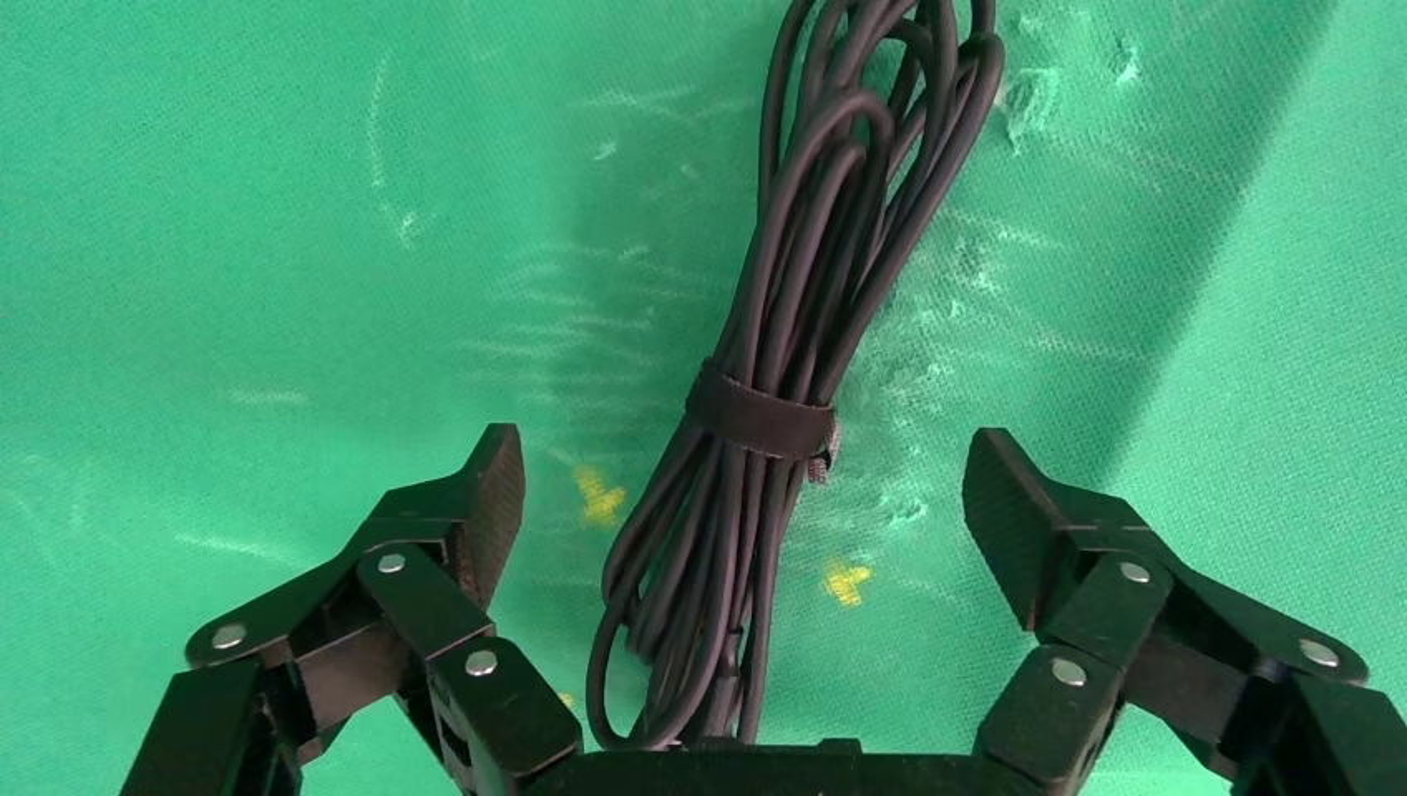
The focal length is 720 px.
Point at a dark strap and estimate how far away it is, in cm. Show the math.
Position in the image: (760, 413)
Opposite edges: (692, 390), (828, 443)
Size in pixels = √((828 - 692)² + (443 - 390)²) = 146 px
Physical size ≈ 2.9 cm
Distance = focal length · physical size / size in pixels = 720 · 2.9 / 146 = 14.3 cm
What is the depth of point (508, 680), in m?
0.083
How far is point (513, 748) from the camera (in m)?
0.075
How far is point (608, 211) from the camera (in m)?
0.160
